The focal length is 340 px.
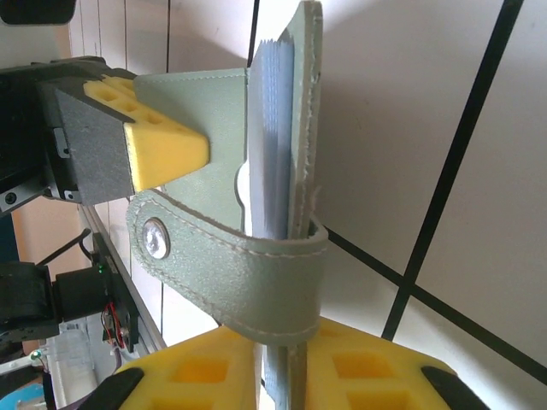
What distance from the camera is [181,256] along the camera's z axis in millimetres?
68

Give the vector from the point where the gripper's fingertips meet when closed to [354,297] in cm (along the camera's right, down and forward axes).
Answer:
(2.6, -0.3, 2.5)

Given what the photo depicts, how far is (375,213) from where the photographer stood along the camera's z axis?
0.351 ft

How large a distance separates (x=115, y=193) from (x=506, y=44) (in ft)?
0.52

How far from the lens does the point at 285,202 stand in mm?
70

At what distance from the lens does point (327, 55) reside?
11.4 centimetres

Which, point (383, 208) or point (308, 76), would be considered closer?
point (308, 76)

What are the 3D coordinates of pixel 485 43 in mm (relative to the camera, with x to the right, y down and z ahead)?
(49, -38, 76)

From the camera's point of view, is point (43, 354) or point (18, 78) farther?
point (43, 354)

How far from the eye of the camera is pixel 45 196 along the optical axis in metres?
0.18

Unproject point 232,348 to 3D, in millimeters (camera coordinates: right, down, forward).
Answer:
(-9, 30, 71)

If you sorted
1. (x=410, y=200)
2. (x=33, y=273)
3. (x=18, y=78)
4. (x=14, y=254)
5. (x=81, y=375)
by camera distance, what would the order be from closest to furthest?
(x=410, y=200) < (x=18, y=78) < (x=33, y=273) < (x=14, y=254) < (x=81, y=375)

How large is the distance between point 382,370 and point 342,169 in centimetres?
6.6

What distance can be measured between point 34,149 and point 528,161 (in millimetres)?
198

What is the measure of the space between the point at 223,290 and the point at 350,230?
0.06 metres

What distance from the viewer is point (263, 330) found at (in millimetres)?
63

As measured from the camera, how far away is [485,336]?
8.5cm

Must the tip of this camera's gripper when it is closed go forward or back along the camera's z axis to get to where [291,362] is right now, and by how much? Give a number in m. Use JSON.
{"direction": "back", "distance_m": 0.023}

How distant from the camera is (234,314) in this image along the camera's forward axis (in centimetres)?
6.4

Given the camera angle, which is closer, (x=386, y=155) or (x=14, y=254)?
(x=386, y=155)

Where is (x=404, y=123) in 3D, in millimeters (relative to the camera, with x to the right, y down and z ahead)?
(37, -24, 95)

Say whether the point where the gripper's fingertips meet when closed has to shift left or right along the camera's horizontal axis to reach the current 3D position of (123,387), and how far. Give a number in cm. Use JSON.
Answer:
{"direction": "left", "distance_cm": 2.8}

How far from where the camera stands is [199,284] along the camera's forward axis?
0.07 meters

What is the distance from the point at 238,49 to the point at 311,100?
0.361 feet

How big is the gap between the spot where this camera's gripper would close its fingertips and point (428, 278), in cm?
4.5

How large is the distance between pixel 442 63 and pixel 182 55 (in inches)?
6.47

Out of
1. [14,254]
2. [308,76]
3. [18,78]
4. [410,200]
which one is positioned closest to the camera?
[308,76]
